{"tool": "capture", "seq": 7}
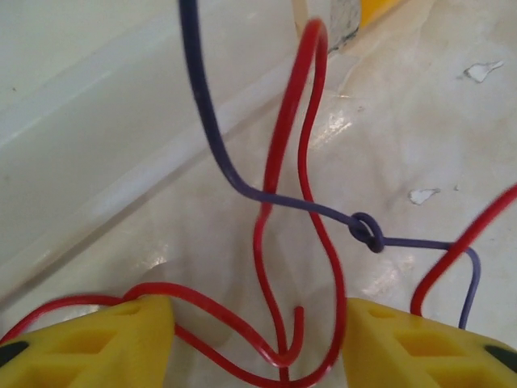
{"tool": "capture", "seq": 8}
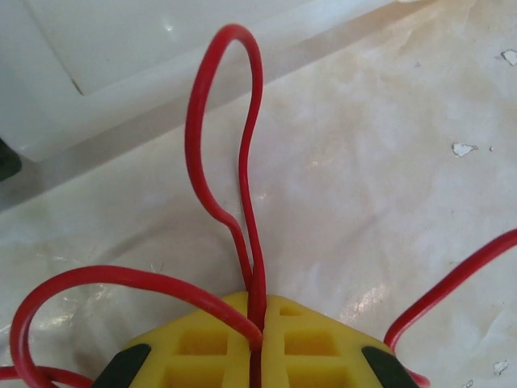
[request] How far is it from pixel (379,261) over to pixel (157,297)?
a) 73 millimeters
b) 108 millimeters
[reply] a
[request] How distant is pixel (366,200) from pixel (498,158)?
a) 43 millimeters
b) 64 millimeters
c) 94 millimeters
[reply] b
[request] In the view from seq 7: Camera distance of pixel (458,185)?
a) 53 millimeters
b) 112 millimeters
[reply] b
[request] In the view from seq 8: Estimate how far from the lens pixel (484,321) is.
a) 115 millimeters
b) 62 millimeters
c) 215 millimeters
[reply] a
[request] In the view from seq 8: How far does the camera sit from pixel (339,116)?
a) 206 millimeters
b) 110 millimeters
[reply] b
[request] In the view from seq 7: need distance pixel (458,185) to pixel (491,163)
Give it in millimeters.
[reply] 16 millimeters
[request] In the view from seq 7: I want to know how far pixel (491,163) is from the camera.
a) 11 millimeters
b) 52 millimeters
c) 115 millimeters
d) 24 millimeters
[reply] c
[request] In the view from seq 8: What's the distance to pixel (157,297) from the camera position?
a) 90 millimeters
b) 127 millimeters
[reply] a
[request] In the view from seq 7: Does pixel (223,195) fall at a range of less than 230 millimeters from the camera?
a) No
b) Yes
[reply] b
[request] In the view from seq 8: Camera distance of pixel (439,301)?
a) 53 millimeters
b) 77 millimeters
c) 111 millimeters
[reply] c
